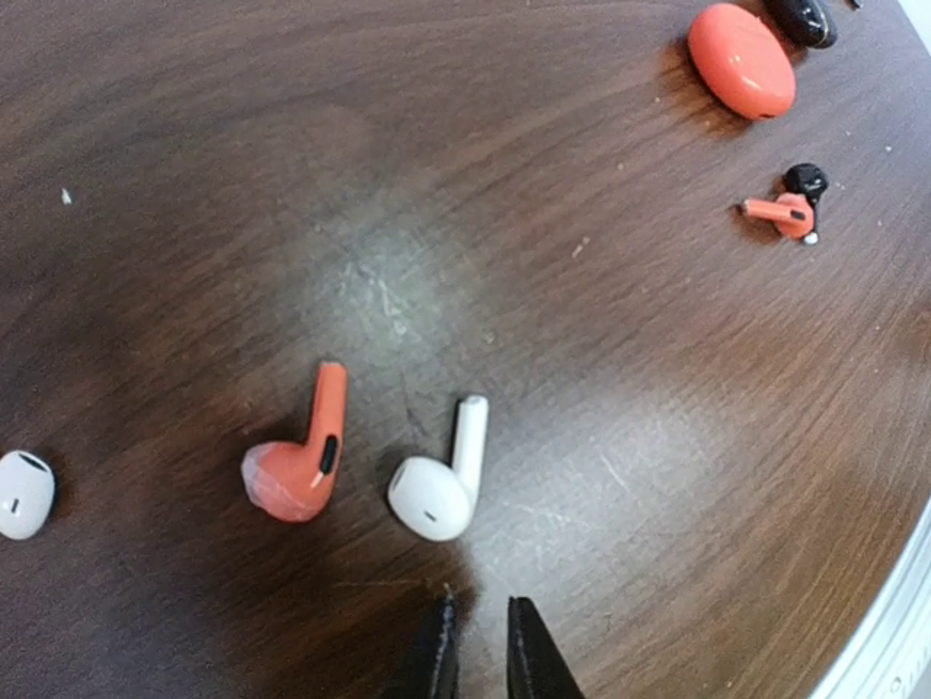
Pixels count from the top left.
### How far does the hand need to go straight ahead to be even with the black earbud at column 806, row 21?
156 mm ahead.

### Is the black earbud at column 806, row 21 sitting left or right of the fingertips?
Should be right.

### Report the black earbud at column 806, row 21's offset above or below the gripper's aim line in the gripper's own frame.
The gripper should go 174 mm up.

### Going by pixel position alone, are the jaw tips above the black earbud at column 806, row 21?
No.

